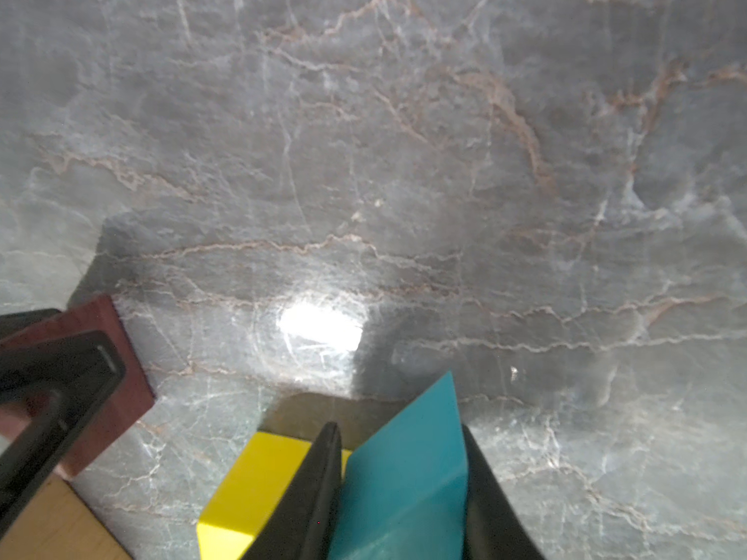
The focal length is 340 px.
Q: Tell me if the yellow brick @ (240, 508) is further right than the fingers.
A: No.
